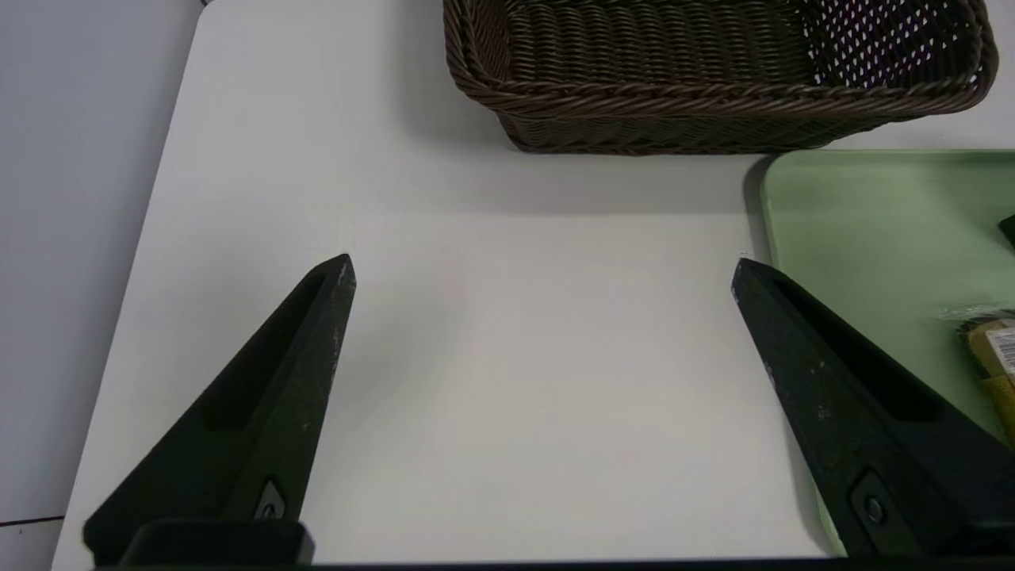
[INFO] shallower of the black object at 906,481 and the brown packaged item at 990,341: The black object.
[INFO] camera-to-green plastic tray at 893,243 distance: 34.3 cm.
